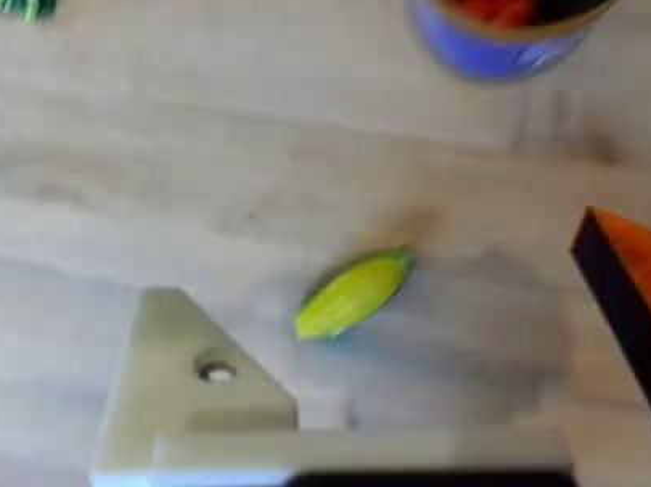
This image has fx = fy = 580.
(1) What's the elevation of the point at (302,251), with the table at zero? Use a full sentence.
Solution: Measured up from the table, the point at (302,251) is at 0.0 centimeters.
